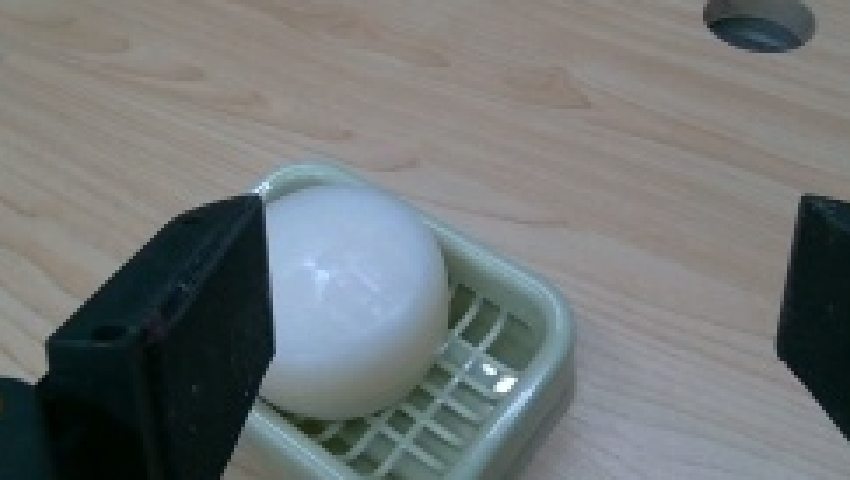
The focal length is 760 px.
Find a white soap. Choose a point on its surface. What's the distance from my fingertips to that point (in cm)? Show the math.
Where the fingertips would meet: at (524, 261), depth ≈ 11.2 cm
White soap: at (358, 289), depth ≈ 20.2 cm
Forward = object depth − fingertip depth = 20.2 − 11.2 = 9.0 cm
Right of the fingertips ≈ -3.7 cm
Down from the fingertips ≈ 1.3 cm
Total distance = √(forward² + right² + down²) = √(9.0² + (-3.7)² + 1.3²) = 9.8 cm
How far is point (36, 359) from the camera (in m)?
0.258
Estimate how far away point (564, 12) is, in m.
0.361
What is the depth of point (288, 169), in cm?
26.1
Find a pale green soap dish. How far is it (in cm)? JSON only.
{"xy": [407, 471], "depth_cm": 20.9}
